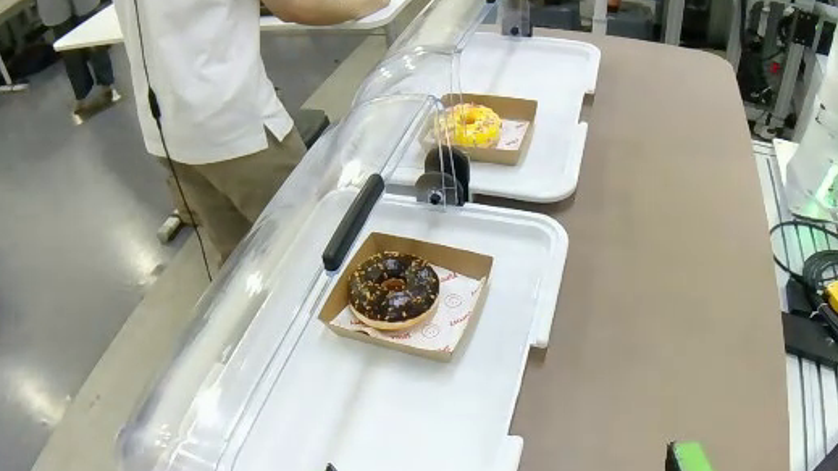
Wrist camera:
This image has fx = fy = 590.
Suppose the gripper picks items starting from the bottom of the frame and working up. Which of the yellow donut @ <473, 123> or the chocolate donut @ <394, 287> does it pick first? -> the chocolate donut
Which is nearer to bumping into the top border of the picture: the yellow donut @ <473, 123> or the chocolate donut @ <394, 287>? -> the yellow donut
